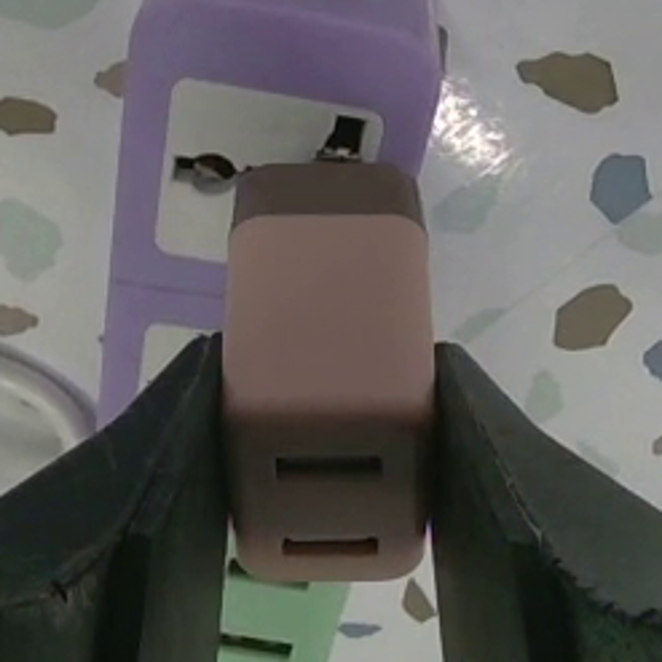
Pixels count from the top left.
Quick one: in the image, is the pink plug @ (325, 360) down or up from the purple power strip?
1: down
2: up
=> 1
Assuming the green plug @ (280, 612) stays put, should the pink plug @ (325, 360) be carried down or up in the picture to reach it?
1: up
2: down
=> 2
Hey, quick question: would the pink plug @ (325, 360) be too wide for the gripper if the fingers open to 2.2 inches?
1: No
2: Yes
=> 1
